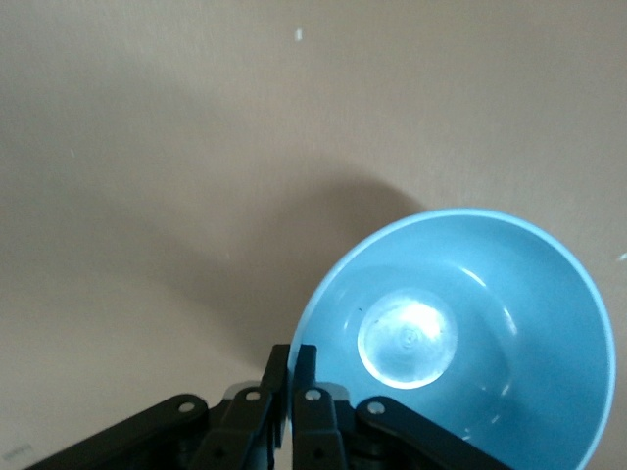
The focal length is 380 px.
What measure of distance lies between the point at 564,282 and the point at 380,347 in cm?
8.7

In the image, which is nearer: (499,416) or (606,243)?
(499,416)

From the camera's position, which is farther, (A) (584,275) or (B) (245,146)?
(B) (245,146)

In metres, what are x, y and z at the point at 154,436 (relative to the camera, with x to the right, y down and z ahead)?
(-0.042, 0.051, 0.098)

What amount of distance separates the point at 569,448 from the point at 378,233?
114 millimetres

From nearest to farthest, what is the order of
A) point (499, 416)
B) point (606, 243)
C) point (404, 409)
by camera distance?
point (404, 409) < point (499, 416) < point (606, 243)

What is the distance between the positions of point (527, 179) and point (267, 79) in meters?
0.153

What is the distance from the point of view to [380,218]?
0.213m

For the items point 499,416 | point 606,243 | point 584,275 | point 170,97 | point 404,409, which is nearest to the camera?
point 404,409

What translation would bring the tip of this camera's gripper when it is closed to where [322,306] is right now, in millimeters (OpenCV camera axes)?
(13, -31, 11)

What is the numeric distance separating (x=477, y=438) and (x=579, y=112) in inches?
7.06

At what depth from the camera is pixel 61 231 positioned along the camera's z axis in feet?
0.674

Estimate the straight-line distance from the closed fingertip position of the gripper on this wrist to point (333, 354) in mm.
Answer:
26

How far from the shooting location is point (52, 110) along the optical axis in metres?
0.193

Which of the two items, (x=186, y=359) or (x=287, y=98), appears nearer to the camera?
(x=287, y=98)

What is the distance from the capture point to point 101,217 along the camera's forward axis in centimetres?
20.5

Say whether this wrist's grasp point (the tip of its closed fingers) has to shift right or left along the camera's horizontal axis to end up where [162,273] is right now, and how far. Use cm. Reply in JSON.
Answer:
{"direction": "left", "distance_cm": 7.7}

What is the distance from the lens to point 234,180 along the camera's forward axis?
0.672ft

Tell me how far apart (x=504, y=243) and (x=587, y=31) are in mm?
138

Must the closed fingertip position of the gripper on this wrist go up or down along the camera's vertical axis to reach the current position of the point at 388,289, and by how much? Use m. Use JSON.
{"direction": "up", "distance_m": 0.038}

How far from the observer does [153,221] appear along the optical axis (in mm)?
207

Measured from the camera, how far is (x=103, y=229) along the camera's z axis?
0.206 meters

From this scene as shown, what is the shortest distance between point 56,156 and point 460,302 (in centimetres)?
22.0

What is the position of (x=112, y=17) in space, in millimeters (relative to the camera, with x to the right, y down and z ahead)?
(-101, -110, 186)

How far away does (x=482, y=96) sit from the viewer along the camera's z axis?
0.665 ft

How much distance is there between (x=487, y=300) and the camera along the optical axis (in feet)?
0.585

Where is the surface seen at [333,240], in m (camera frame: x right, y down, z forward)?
(0.010, 0.001, 0.214)
